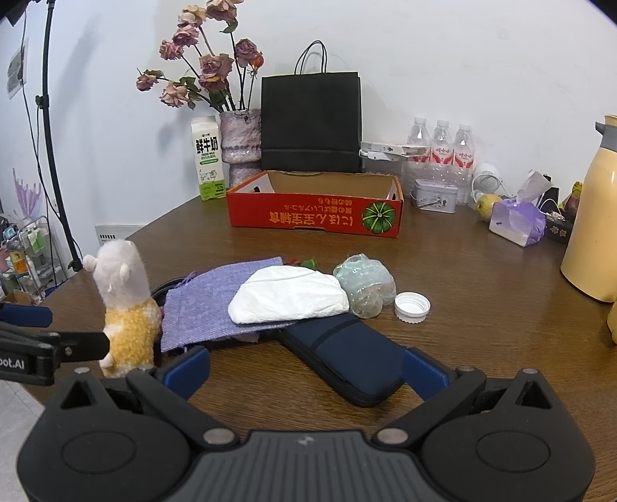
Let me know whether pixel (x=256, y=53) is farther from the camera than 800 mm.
no

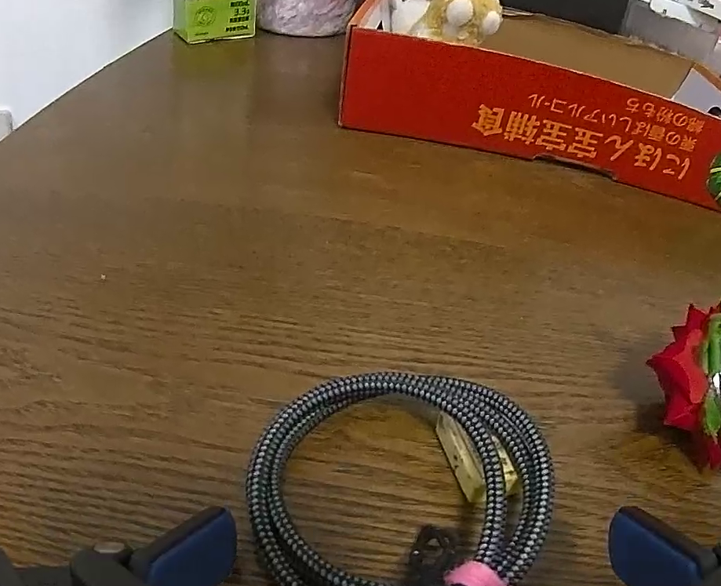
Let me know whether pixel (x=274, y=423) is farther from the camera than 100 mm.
yes

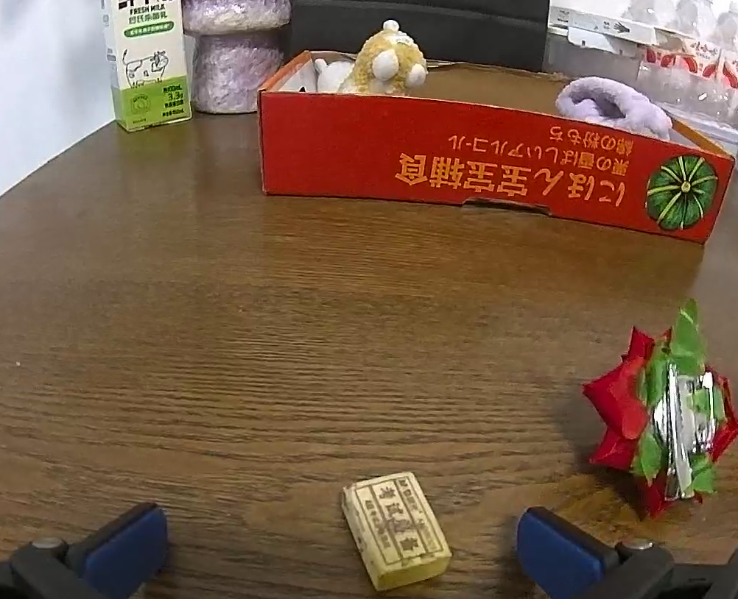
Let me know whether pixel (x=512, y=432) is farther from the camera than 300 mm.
no

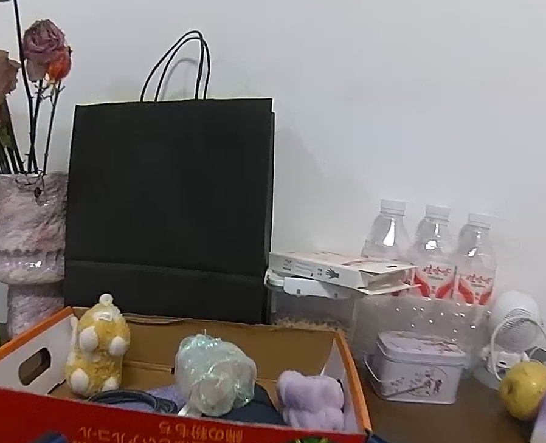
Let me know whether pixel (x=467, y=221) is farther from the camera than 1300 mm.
no

